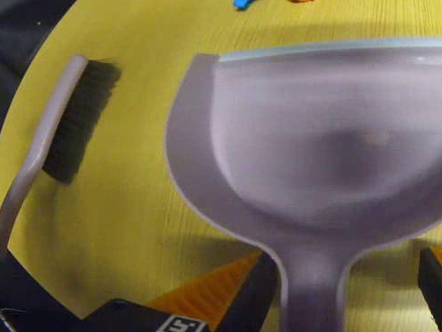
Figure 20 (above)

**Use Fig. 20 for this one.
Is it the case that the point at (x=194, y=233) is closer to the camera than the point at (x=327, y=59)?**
nope

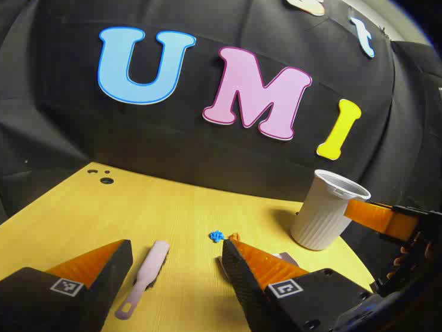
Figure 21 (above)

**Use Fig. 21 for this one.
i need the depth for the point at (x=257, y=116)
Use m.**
About 0.599 m.

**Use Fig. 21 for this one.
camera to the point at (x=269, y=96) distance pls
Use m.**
0.571 m from the camera.

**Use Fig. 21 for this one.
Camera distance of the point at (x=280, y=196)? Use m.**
Depth: 0.796 m.

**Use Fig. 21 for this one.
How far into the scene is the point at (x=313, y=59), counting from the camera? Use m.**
Approximately 0.508 m.

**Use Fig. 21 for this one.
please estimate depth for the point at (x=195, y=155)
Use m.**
0.670 m or so.

